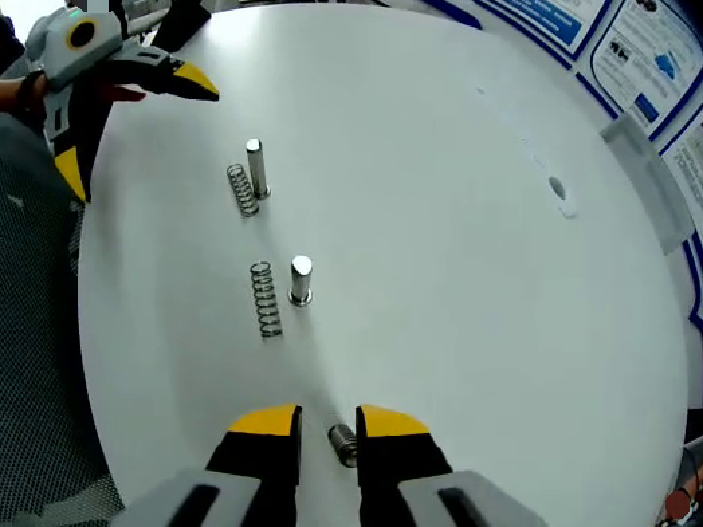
distance from camera to the spot at pixel x=141, y=437: 13.7 cm
distance between the spot at pixel x=95, y=306 and the spot at pixel x=450, y=114: 46.4 cm
the spot at pixel x=361, y=212 depth: 24.4 cm
